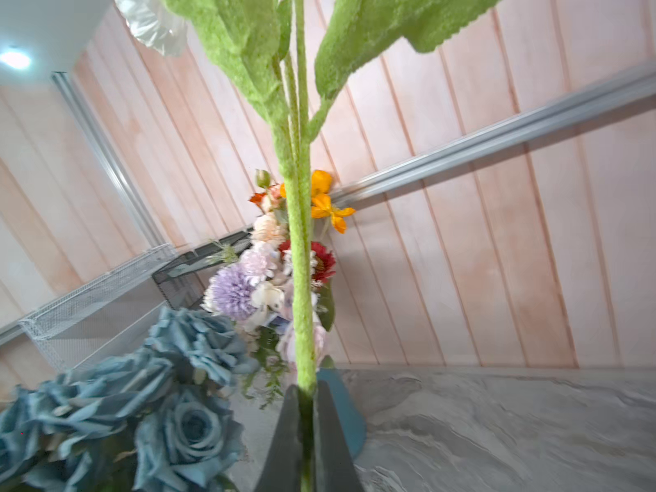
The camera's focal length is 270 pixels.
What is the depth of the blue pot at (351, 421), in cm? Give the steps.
True span ≈ 14.9 cm
Opposite edges: (327, 368), (361, 448)
Apparent span = sqrt((361 - 327)^2 + (448 - 368)^2) = 87 px
Distance = focal length * true span / apparent span = 270 * 14.9 / 87 = 46.2 cm
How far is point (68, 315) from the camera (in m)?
0.593
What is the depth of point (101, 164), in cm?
81.2
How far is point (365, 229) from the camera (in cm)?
55.0
